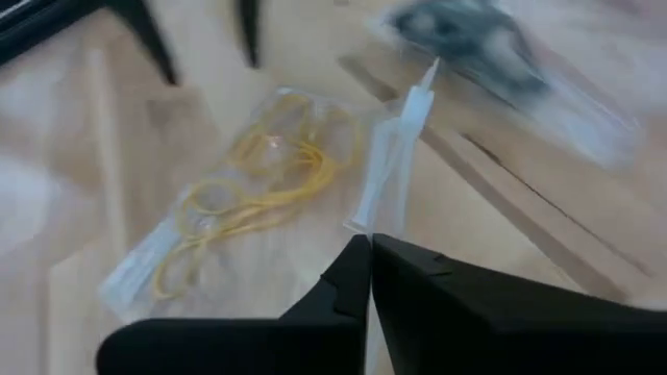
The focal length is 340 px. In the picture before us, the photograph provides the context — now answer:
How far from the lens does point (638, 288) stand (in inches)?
4.65

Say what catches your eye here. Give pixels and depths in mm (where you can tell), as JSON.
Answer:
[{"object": "clear plastic bag", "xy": [392, 167]}, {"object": "pale yellow rubber bands", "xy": [273, 196]}, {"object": "wooden table", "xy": [63, 188], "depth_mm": 240}]

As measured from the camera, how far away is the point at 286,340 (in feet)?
0.113

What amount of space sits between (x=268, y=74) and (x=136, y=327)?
228mm

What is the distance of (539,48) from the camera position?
0.185 m

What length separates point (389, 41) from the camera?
0.222 meters

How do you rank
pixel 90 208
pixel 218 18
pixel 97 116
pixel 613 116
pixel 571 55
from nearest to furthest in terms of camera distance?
1. pixel 613 116
2. pixel 571 55
3. pixel 90 208
4. pixel 97 116
5. pixel 218 18

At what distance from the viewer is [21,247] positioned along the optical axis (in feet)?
0.719

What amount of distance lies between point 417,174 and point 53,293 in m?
0.214

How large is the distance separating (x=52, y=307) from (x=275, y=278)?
0.135m

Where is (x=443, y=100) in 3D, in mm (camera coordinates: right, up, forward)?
(59, 48, 184)

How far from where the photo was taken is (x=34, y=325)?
0.602 feet

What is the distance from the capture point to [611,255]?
0.125 m

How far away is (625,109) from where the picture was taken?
0.501 feet

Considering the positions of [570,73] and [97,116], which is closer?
[570,73]

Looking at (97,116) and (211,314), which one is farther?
(97,116)

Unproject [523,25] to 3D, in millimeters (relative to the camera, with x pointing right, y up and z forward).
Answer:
(111, 96, 197)

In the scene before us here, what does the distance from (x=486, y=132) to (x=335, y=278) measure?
0.129m
